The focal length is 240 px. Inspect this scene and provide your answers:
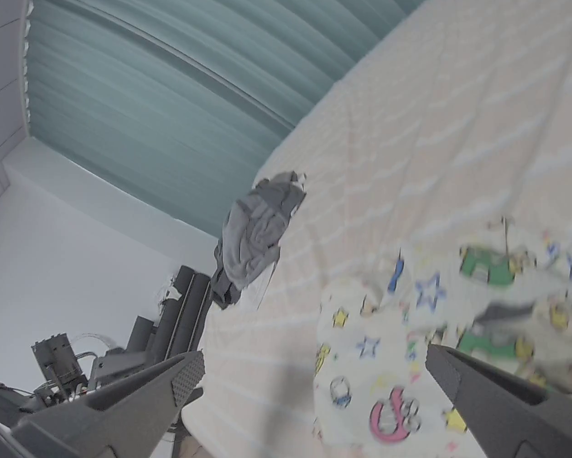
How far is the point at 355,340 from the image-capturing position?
0.224m

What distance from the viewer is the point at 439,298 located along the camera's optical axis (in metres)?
0.132

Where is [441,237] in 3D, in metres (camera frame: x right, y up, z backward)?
(0.173, -0.009, -0.229)

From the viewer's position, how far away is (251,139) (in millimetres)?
1664

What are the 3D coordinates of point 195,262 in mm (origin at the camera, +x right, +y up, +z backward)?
(-988, -360, -2471)

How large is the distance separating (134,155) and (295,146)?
1657 mm

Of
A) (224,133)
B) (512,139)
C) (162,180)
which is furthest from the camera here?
(162,180)

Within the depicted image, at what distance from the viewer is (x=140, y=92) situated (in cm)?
143.2

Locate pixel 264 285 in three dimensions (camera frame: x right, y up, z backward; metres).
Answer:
(-0.054, -0.141, -0.584)

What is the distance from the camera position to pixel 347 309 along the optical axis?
0.251 meters

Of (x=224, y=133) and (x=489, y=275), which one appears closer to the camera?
(x=489, y=275)

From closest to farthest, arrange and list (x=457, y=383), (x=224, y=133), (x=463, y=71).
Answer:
(x=457, y=383) < (x=463, y=71) < (x=224, y=133)

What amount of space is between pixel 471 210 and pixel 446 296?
0.460 feet

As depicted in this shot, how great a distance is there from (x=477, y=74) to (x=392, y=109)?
0.677 ft

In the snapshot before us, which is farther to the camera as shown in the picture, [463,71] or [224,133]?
[224,133]

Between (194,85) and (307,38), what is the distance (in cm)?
77.4

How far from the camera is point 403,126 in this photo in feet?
1.287

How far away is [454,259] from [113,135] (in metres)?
2.445

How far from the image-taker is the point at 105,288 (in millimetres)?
1950

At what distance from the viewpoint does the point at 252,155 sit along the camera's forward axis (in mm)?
1765

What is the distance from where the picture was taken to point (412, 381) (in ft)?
0.505

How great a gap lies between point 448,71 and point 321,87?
3.696ft

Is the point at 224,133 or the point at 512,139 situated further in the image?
the point at 224,133
